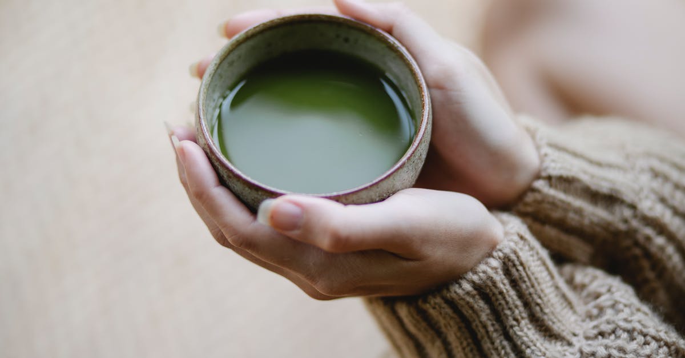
Would you say the green matcha tea is wider than 4 centimetres? Reply YES or NO. YES
How wide must the gripper open to fit around the ceramic cup (cm)? Tell me briefly. Approximately 10.4 centimetres.
How wide is the cup rim, so I know how far to open the claw (cm)? Tell me briefly. 10.1 centimetres wide.
